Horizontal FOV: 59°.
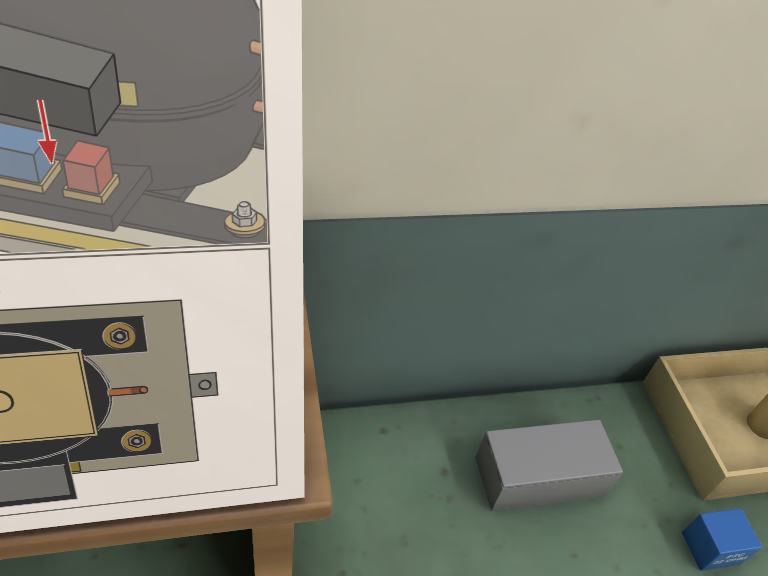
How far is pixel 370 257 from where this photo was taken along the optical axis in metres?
0.356

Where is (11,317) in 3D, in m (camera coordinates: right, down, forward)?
(-0.097, 0.008, 0.178)

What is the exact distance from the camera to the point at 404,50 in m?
0.275

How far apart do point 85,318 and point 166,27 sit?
7.9cm

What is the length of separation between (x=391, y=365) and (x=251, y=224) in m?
0.264

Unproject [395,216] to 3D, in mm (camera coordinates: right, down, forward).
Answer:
(6, -36, 341)

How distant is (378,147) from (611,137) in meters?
0.113

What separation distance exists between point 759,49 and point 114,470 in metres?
0.312

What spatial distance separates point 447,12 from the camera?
10.47 inches

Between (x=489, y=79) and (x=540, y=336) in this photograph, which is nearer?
(x=489, y=79)

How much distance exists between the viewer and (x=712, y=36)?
29.6 cm

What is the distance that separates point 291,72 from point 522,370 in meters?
0.340

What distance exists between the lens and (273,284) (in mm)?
189

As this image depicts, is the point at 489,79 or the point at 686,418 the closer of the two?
the point at 489,79

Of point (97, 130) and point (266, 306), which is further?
point (266, 306)

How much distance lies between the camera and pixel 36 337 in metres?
0.182

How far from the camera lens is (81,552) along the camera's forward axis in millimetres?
369

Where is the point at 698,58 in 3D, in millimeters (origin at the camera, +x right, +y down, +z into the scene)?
(139, -101, 303)

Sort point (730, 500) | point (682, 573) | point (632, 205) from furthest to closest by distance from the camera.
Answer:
point (730, 500)
point (682, 573)
point (632, 205)

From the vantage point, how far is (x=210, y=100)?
16.1cm

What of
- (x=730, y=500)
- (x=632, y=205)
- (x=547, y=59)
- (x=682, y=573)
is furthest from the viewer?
(x=730, y=500)

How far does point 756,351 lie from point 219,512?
1.334ft

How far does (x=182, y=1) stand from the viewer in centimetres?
15.0
